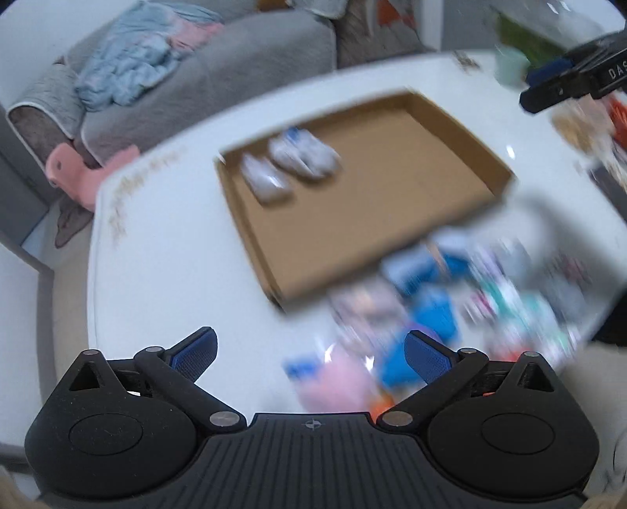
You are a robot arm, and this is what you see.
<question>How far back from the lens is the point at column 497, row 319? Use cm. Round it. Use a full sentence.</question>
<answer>Along the camera's viewing axis, the point at column 497, row 319 is 23 centimetres out.</answer>
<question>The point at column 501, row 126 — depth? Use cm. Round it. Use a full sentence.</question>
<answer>Relative to the camera, the point at column 501, row 126 sits at a depth of 38 centimetres.</answer>
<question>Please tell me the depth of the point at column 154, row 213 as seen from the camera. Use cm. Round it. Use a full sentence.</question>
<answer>Looking through the camera, the point at column 154, row 213 is about 39 centimetres away.</answer>
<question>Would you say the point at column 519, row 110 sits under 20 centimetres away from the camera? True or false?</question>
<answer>false</answer>
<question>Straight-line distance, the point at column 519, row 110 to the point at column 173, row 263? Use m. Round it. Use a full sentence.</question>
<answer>The segment joining the point at column 519, row 110 and the point at column 173, row 263 has a length of 0.64 metres.</answer>
